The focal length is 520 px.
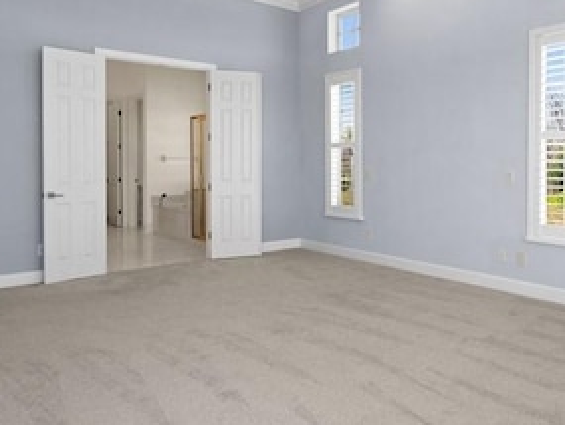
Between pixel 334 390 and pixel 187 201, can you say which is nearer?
pixel 334 390

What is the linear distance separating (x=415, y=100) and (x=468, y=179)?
115 cm

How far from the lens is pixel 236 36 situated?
695 cm

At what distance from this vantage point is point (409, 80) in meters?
5.63

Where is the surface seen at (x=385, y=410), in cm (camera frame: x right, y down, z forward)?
(53, 97, 263)

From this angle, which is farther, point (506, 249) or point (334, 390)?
point (506, 249)

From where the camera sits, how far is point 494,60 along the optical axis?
462cm

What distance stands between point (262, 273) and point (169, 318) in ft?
5.73

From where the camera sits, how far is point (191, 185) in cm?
1029

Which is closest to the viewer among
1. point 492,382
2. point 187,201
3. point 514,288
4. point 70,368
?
point 492,382

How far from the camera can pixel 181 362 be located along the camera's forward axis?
346 cm

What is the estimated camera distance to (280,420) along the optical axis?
2624mm

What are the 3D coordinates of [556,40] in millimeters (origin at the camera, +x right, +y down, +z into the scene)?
(2363, -1483, 4057)

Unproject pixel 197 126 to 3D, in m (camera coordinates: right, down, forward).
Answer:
(-1.45, -1.61, 9.88)

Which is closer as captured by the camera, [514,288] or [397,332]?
[397,332]

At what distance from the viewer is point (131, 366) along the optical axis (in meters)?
3.45

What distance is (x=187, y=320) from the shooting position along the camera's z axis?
4353 millimetres

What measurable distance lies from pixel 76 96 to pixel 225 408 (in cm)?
420

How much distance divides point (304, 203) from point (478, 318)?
396cm

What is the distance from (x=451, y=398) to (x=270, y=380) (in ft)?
3.31

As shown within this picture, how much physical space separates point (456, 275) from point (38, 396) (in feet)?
12.2

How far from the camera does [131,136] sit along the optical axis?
1062cm

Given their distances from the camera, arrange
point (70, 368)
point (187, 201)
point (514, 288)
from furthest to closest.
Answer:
1. point (187, 201)
2. point (514, 288)
3. point (70, 368)
